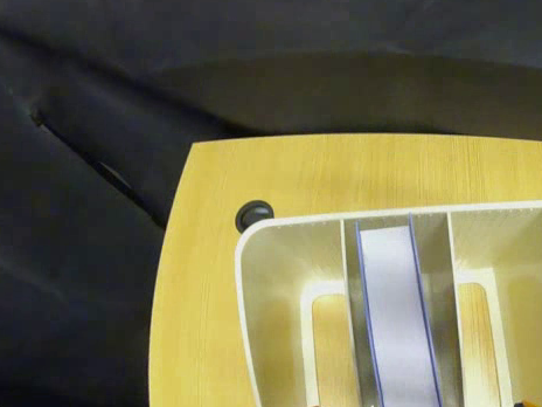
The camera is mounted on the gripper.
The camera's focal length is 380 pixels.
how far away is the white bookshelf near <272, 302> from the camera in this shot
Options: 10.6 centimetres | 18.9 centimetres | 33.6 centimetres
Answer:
33.6 centimetres
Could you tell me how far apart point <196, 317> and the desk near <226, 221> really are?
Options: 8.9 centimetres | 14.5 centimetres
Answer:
14.5 centimetres
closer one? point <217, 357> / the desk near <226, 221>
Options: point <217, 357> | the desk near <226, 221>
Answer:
point <217, 357>
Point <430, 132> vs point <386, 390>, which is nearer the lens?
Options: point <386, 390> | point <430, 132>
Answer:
point <386, 390>
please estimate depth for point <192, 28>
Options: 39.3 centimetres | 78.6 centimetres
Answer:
39.3 centimetres
